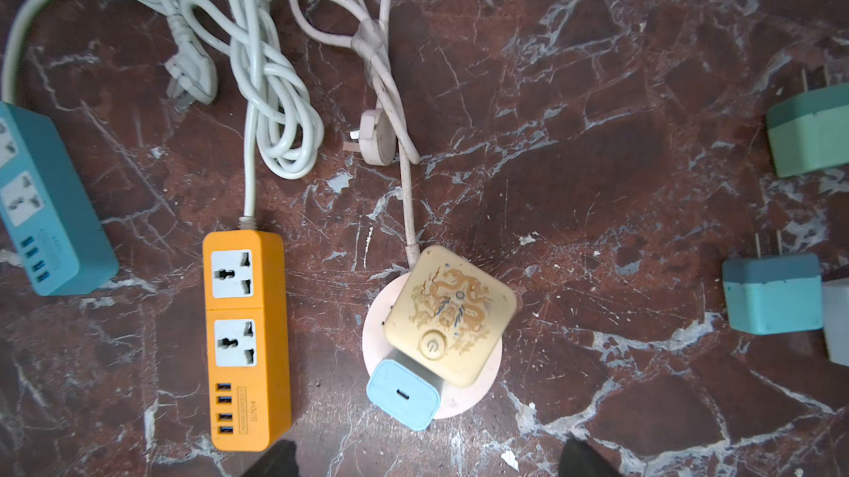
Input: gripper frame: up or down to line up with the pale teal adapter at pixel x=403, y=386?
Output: Down.
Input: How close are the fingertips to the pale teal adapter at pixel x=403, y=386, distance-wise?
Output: 9.5 cm.
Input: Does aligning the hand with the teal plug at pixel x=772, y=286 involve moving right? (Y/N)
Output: Y.
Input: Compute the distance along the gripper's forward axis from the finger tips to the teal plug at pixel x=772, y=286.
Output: 11.6 cm.
